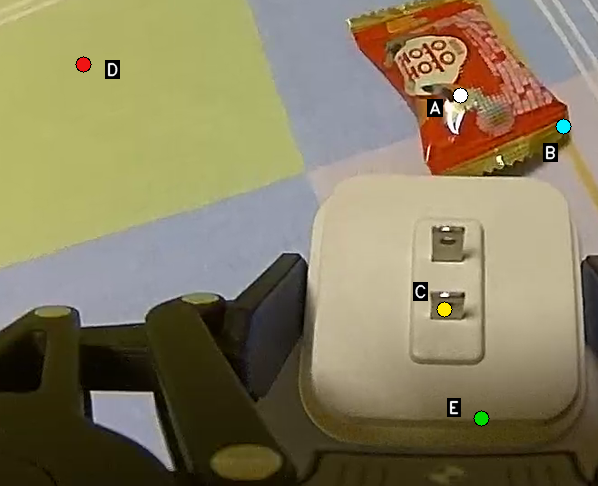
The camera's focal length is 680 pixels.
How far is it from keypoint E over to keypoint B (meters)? 0.087m.
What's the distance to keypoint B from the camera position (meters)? 0.172m.
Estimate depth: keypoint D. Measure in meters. 0.219m.
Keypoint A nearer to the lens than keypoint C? No.
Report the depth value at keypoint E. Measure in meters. 0.128m.
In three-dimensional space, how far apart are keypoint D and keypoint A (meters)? 0.128m.
